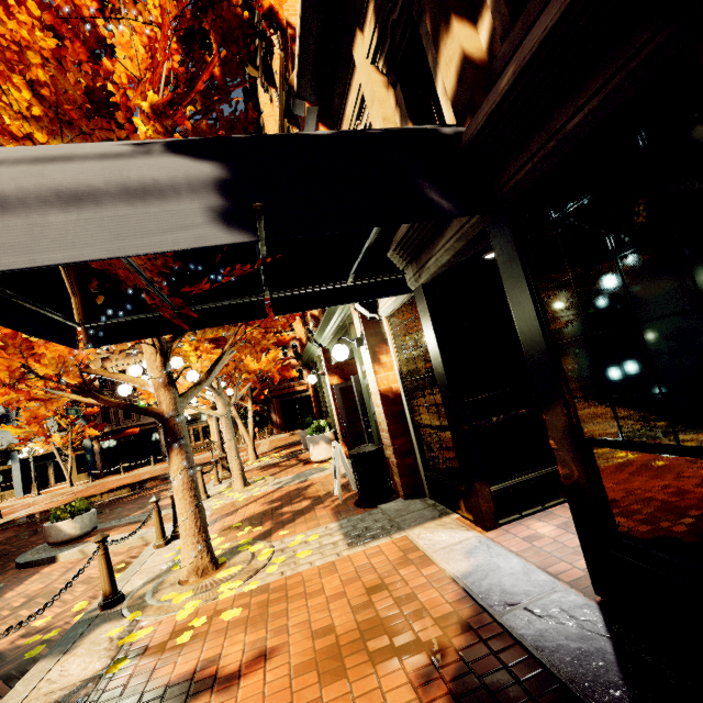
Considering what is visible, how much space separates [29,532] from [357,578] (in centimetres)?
1408

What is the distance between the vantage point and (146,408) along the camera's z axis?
4633 millimetres

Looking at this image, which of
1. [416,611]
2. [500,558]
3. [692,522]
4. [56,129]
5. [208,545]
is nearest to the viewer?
[692,522]

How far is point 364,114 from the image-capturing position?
5176 millimetres

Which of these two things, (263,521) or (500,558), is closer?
(500,558)

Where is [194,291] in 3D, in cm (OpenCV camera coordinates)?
(-172, -66, 387)

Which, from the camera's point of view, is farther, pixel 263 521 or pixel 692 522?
pixel 263 521

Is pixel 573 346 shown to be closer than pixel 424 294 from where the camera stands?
Yes

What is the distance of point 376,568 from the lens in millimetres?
3830

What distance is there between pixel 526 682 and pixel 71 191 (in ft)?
13.1

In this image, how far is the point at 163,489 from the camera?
47.4ft

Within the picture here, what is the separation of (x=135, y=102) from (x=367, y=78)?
287 centimetres

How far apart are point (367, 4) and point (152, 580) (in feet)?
26.4

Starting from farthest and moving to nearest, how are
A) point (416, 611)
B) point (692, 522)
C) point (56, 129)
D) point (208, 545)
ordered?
point (208, 545) → point (56, 129) → point (416, 611) → point (692, 522)

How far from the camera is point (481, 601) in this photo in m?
2.85

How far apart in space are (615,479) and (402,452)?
367cm

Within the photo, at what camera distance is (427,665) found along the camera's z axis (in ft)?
7.83

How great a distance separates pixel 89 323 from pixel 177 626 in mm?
3266

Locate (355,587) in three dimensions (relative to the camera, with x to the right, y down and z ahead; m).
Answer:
(0.04, 2.37, 3.54)

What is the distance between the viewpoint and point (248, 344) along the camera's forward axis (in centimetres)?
521

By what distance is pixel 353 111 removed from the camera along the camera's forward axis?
5.41 metres

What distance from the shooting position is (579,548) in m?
3.31

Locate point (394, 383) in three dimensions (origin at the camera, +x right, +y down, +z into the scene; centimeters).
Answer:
(74, 55, 600)
